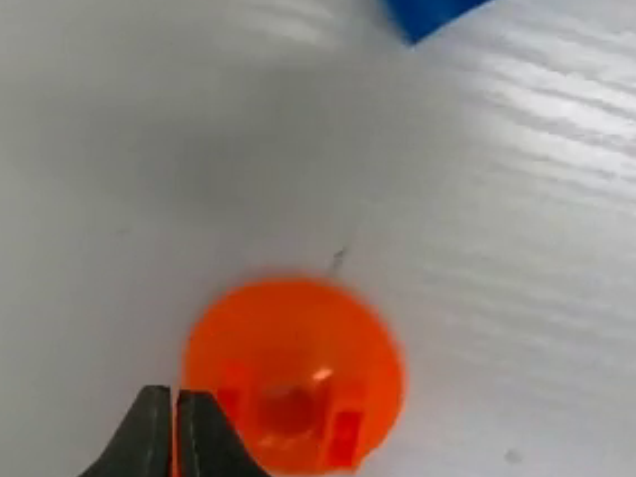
Along the camera's viewing axis, the spot at (14, 249) is 187 millimeters out.
Out of the spot at (19, 473) and the spot at (303, 1), closest to the camera is the spot at (303, 1).
Relative to the camera, the spot at (352, 225) sits at a depth of 182 millimeters.
The spot at (605, 415) appears at a camera distance of 189 millimeters.
Taking depth into account, the spot at (303, 1) and the spot at (245, 334) are 68 millimeters apart.
The distance between the lens and the spot at (245, 334) is 185 millimeters.
The distance of the spot at (19, 473) from the spot at (605, 415) is about 132 millimeters.
The spot at (45, 330) is at a depth of 192 millimeters.
